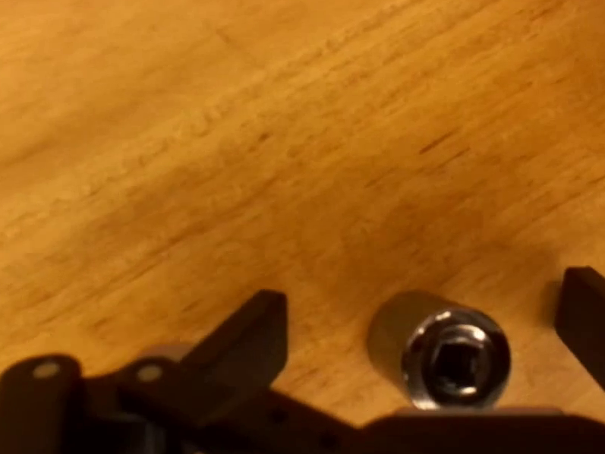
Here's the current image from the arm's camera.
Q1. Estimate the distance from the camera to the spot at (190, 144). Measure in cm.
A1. 13.6 centimetres

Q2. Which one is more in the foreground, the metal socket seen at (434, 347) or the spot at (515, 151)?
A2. The metal socket seen at (434, 347)

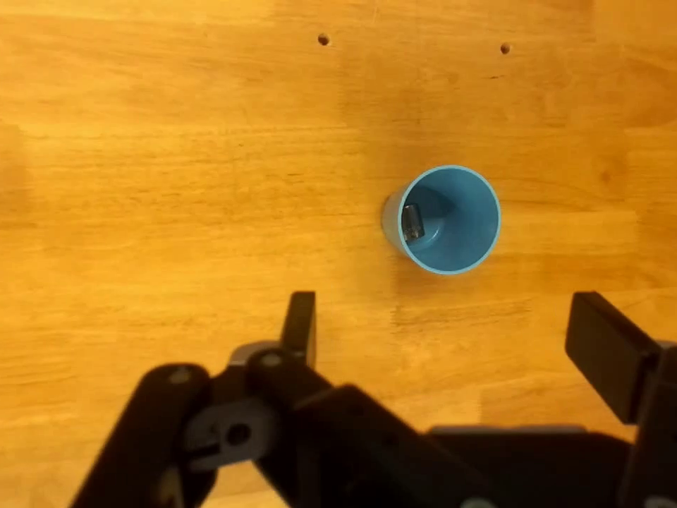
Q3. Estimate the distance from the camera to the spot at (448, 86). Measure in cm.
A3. 43.3 centimetres

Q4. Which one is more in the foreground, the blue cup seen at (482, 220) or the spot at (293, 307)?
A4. The spot at (293, 307)

